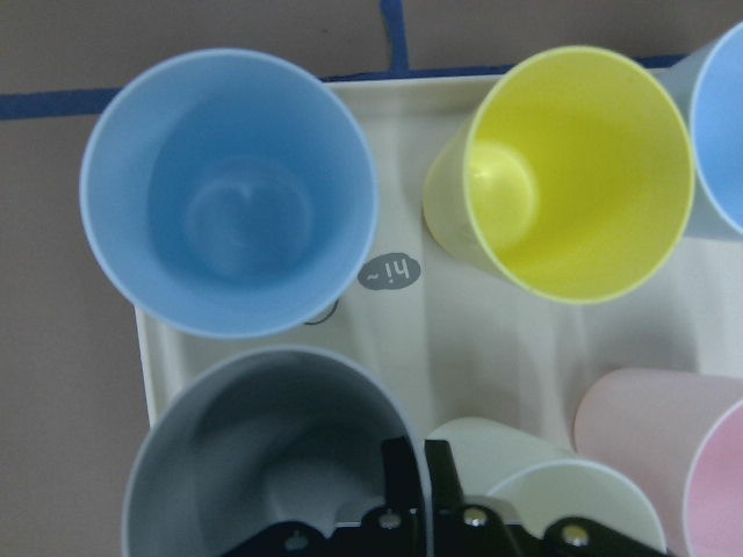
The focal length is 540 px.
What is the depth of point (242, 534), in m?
0.18
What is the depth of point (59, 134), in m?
0.21
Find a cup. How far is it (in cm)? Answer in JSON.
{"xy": [228, 176], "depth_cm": 21.5}
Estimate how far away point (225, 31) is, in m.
0.22
